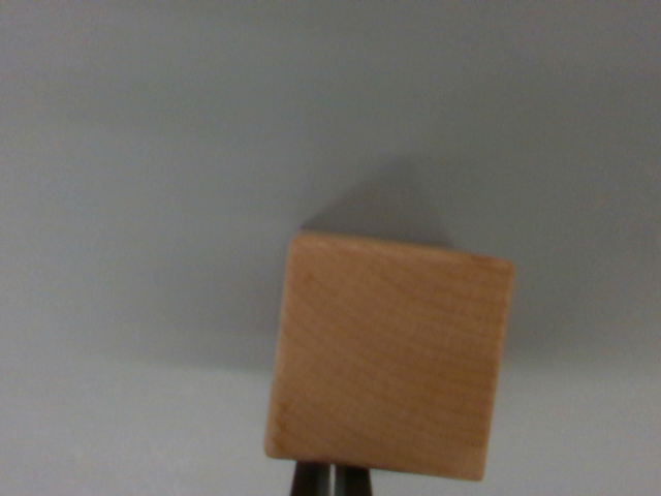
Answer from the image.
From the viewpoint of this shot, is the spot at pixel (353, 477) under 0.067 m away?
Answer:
Nope
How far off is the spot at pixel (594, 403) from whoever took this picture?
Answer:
It's roughly 0.169 m from the lens.
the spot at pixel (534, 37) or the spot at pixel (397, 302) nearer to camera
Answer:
The spot at pixel (397, 302) is in front.
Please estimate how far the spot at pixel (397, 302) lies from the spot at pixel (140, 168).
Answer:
The distance is about 0.076 m.
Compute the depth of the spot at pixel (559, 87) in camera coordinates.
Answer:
Around 0.162 m.
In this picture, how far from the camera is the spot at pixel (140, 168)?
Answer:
Estimated at 0.157 m.
